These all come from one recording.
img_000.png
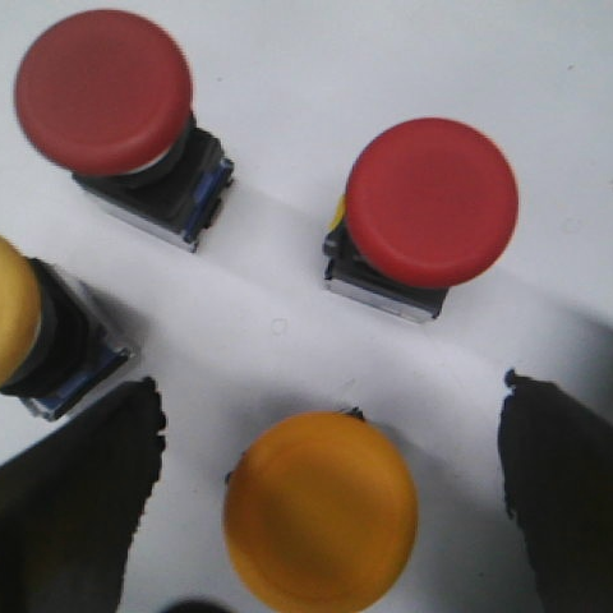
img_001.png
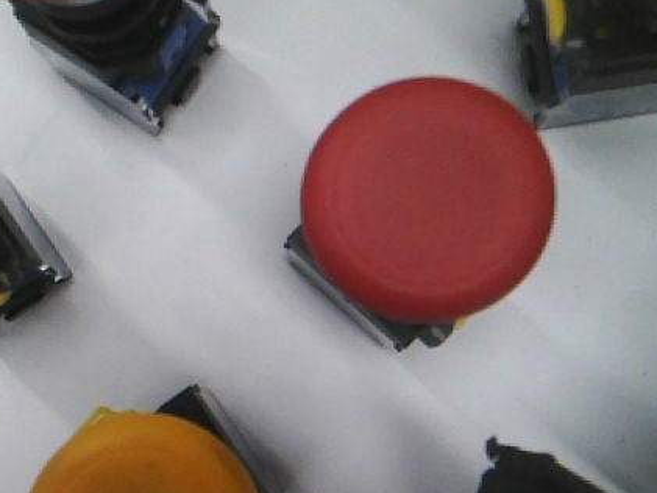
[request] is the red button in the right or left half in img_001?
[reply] Right.
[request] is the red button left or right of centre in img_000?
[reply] Right.
